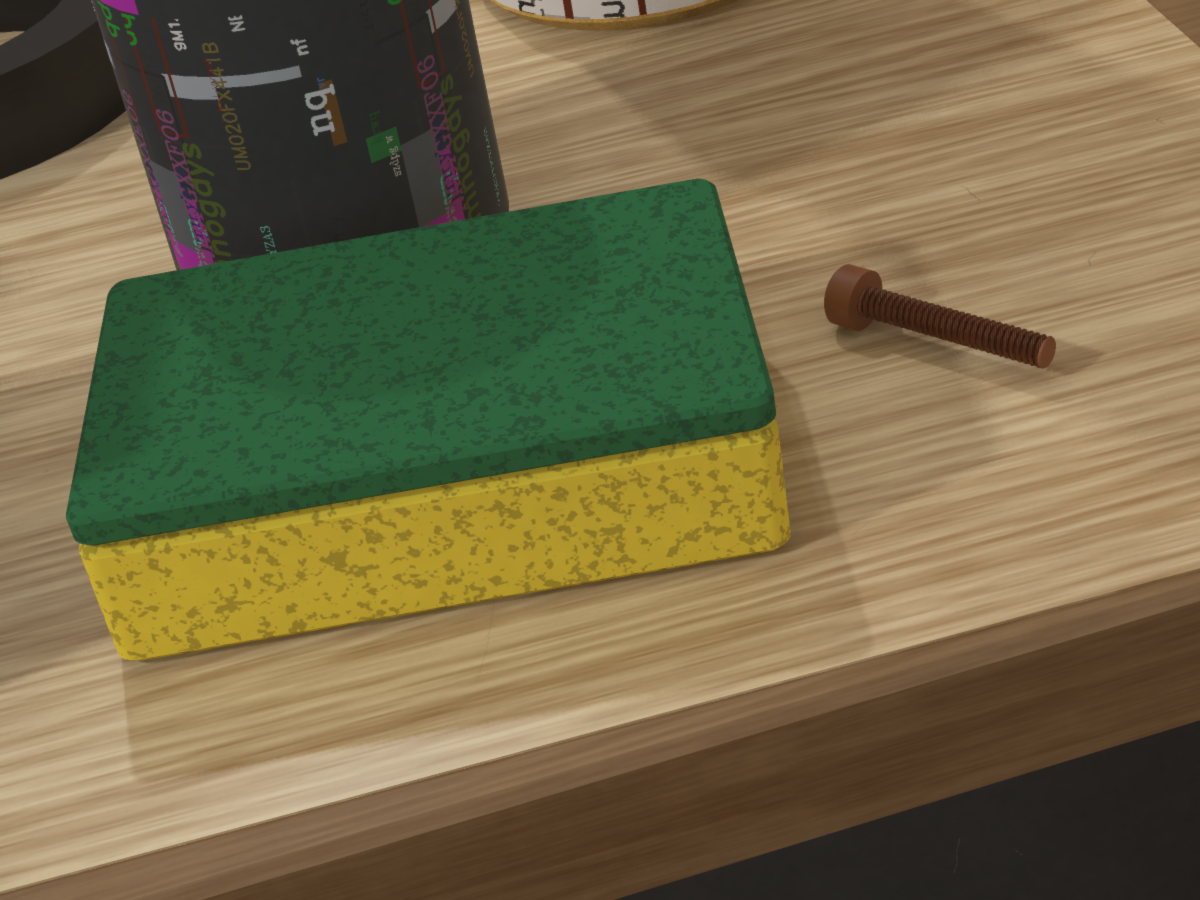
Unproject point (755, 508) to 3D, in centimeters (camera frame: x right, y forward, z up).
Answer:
(2.5, 33.1, -0.9)

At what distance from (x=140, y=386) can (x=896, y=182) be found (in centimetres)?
16.4

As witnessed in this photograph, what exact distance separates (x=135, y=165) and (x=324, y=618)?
18.5 centimetres

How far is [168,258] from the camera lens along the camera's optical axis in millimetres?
446

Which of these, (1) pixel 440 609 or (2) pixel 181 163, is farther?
(2) pixel 181 163

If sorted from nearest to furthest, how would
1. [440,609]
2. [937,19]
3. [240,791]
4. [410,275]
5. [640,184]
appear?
[240,791] < [440,609] < [410,275] < [640,184] < [937,19]

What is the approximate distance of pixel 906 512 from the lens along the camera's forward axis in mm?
342

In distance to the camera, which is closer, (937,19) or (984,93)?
(984,93)

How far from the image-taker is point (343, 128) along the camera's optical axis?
380mm

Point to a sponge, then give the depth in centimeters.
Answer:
(425, 422), 32.7 centimeters

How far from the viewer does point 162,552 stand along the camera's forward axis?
12.80 inches

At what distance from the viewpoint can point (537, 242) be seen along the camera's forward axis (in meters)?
0.367

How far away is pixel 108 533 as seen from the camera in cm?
32.2

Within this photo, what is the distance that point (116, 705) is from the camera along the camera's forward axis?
332 millimetres

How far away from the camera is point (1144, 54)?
1.491 feet

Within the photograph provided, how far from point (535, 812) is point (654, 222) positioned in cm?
11.2

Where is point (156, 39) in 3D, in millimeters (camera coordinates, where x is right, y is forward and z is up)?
(-79, 373, 73)

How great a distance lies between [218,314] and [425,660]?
7.6 centimetres
